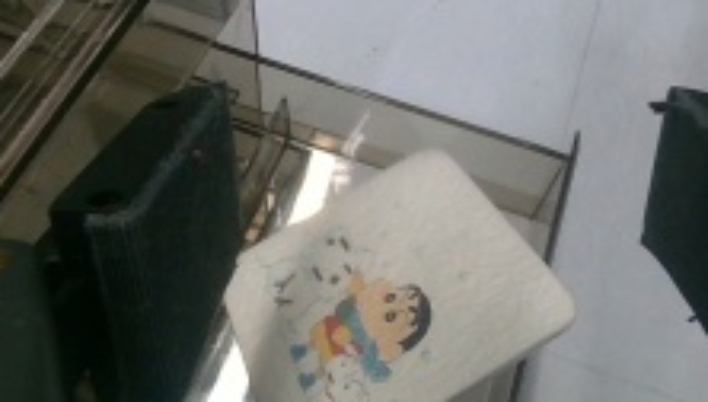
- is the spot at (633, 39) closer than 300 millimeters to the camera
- Yes.
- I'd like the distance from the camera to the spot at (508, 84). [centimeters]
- Maybe 23.9 centimeters.
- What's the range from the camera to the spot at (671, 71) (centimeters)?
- 24.7 centimeters, roughly.
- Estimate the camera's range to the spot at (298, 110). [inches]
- Its depth is about 6.5 inches.
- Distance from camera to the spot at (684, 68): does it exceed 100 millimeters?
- Yes.
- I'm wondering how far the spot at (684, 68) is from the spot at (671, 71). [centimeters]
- Roughly 0.5 centimeters.
